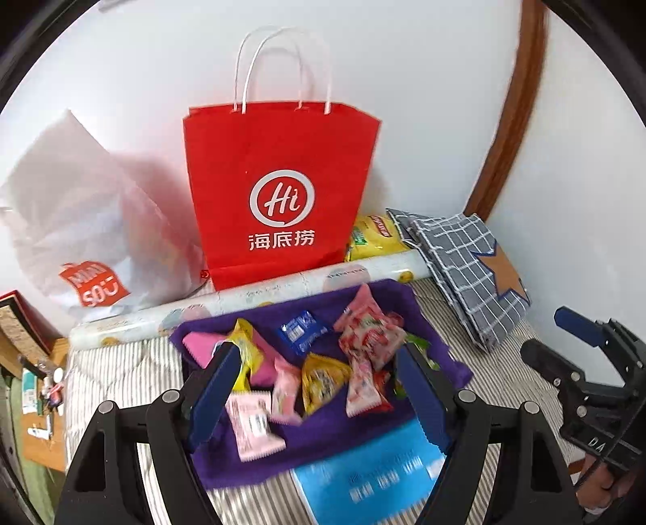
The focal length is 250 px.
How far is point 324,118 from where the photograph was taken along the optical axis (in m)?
0.236

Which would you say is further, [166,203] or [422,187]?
[422,187]

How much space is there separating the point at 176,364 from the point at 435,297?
1.465 ft

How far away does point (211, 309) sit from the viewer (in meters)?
0.307

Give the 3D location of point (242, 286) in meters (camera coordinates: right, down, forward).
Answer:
(-0.107, 0.009, 0.338)

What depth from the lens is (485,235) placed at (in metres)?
0.499

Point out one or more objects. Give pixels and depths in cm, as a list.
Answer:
- snack packets (363,343): 29.8 cm

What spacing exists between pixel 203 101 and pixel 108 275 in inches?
10.29

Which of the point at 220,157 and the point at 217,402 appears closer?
the point at 217,402

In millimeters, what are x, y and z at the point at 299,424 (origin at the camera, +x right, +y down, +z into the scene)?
(-21, 163, 248)

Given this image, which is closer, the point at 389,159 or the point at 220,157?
the point at 220,157

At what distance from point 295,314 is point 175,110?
1.127ft

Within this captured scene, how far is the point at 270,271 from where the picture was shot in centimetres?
38.3

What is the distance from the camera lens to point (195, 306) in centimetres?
30.0

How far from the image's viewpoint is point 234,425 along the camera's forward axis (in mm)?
224

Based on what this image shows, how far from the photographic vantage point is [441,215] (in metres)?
0.609

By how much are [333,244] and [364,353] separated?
17.4 cm

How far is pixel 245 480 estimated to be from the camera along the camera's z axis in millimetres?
175
